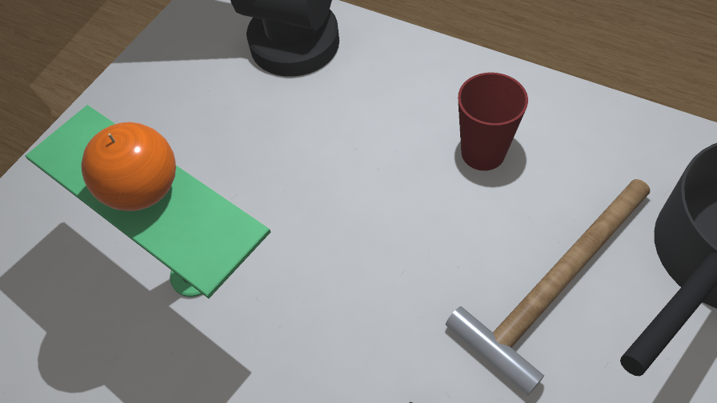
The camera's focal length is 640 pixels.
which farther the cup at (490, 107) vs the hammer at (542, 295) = cup
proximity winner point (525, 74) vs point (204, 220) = point (204, 220)
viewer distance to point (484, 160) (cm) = 79
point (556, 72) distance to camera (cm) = 90
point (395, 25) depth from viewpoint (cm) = 96
